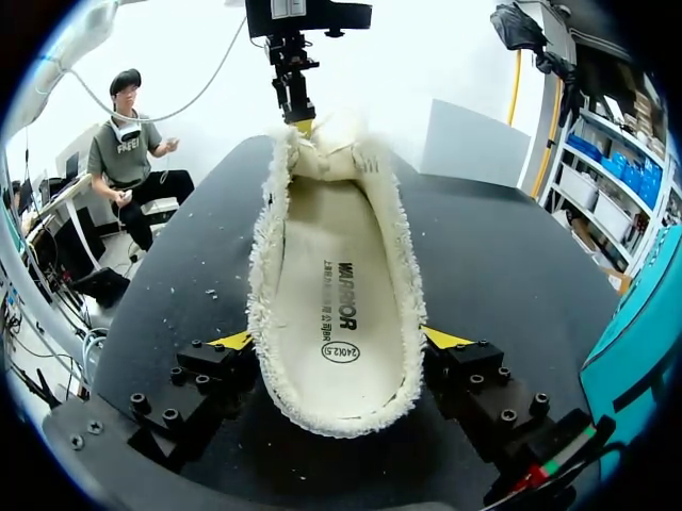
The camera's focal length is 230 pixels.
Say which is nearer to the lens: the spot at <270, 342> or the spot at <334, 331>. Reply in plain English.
For the spot at <270, 342> versus the spot at <334, 331>, closer to the camera is the spot at <270, 342>.
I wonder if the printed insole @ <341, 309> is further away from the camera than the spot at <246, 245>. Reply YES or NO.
NO
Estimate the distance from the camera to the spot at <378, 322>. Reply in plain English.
The image puts the spot at <378, 322> at a depth of 11.3 centimeters.
